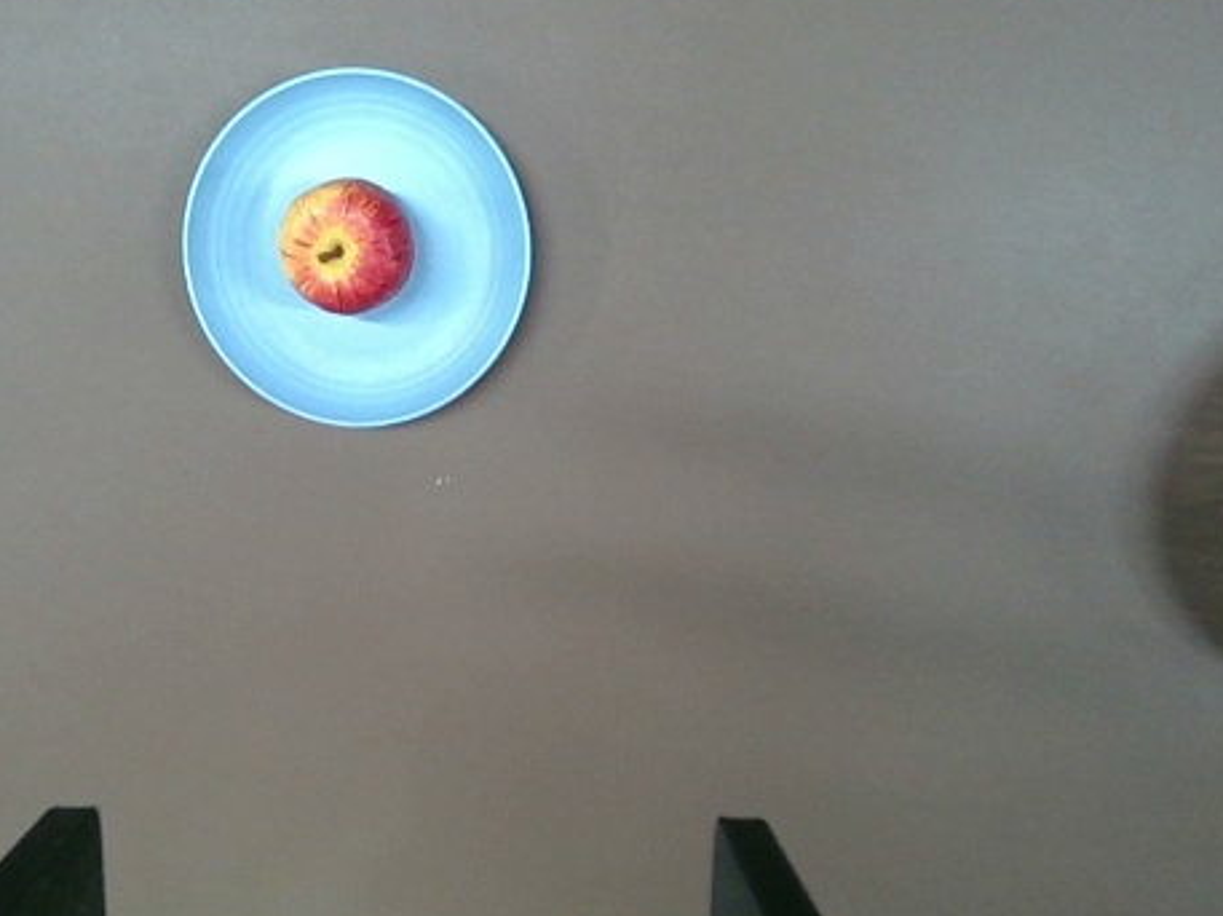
Quick check: width of the blue plate?
1. 81.1 centimetres 2. 20.0 centimetres 3. 40.3 centimetres
Answer: 2. 20.0 centimetres
need width of the apple
1. 11.0 centimetres 2. 4.7 centimetres 3. 7.2 centimetres
Answer: 3. 7.2 centimetres
